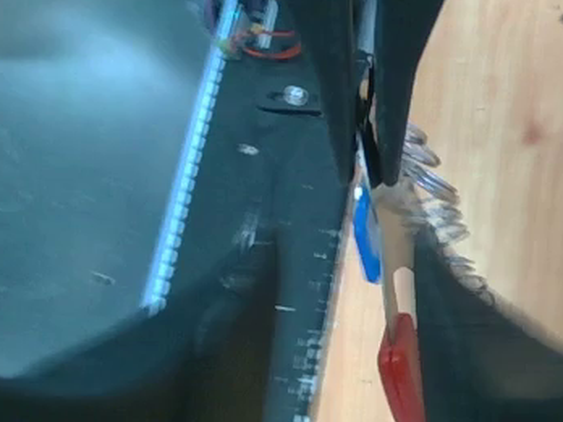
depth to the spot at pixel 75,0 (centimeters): 62
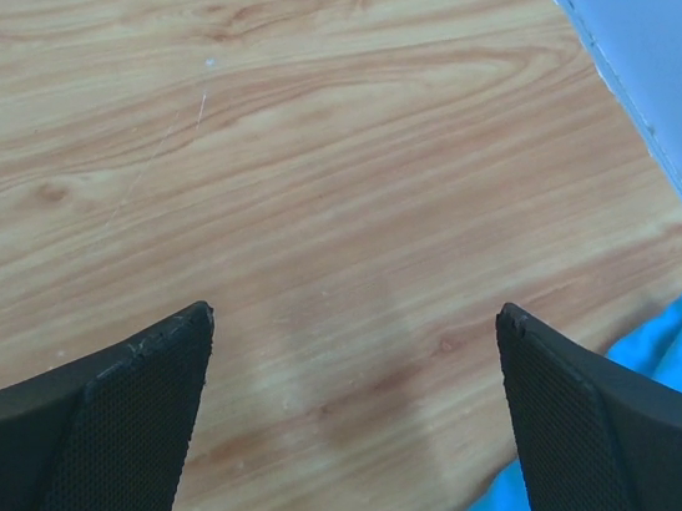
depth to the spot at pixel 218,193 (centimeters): 22
